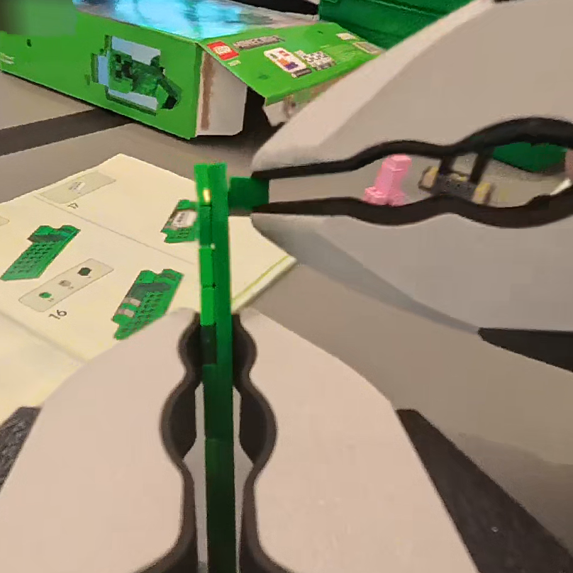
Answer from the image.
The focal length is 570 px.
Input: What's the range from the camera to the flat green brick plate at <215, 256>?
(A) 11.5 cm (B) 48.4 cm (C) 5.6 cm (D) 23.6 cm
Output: A
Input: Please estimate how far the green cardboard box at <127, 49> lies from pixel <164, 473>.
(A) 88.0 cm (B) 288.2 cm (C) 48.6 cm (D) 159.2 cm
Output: C
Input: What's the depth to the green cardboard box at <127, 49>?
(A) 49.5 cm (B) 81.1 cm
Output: A
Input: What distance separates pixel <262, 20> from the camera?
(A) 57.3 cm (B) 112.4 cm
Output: A
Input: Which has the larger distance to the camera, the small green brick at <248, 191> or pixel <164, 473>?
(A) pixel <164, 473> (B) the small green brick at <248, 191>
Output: B
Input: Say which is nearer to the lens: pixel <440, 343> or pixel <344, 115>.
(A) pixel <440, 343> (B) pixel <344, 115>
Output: B
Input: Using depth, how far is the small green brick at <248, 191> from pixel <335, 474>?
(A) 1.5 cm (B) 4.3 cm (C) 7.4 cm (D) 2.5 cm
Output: C
